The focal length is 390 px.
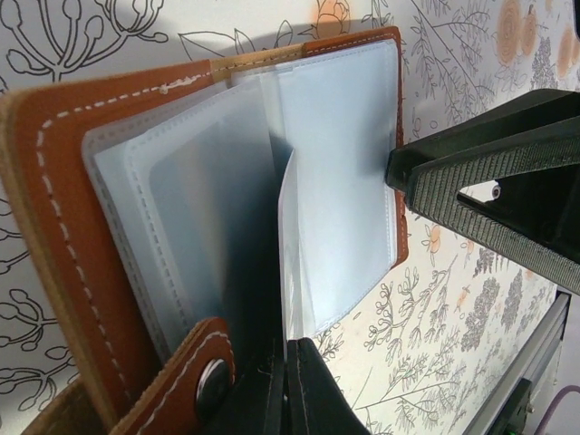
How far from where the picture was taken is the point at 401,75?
0.17m

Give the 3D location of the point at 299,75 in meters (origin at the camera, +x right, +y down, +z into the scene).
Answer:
(0.003, -0.041, 0.114)

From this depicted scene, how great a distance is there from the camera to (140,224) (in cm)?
6.8

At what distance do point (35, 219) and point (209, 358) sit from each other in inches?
1.41

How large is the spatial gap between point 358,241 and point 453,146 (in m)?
0.05

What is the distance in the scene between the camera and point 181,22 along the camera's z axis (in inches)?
3.71

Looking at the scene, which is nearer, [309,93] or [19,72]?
[19,72]

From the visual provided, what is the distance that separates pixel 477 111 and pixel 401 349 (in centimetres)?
14.4

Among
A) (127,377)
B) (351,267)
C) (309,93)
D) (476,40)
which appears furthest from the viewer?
(476,40)

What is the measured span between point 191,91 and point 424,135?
0.14 metres

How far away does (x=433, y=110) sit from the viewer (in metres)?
0.19

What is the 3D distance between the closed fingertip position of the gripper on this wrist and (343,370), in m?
0.09

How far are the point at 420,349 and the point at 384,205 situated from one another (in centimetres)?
12.5

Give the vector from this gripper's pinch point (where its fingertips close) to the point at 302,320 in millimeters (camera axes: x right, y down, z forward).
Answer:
(5, -2, 26)

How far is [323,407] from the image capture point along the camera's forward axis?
0.199 ft

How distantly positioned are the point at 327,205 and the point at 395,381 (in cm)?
14.1

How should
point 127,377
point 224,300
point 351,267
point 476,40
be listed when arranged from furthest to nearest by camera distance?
1. point 476,40
2. point 351,267
3. point 224,300
4. point 127,377

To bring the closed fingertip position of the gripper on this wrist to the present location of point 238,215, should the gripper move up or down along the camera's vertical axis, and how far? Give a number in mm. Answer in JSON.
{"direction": "up", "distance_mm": 35}

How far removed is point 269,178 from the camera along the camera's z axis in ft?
0.36

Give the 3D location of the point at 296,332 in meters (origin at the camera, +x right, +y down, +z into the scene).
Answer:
(0.002, 0.032, 0.111)

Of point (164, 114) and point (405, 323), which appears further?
point (405, 323)

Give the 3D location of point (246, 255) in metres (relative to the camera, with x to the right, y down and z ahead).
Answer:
(-0.011, 0.010, 0.101)

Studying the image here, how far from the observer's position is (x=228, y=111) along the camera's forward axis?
0.09 m

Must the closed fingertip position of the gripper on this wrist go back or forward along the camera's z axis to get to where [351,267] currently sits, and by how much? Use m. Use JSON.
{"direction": "forward", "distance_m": 0.051}

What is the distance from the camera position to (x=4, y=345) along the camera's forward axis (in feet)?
0.26

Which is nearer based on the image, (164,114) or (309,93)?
(164,114)

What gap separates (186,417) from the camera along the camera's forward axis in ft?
0.20
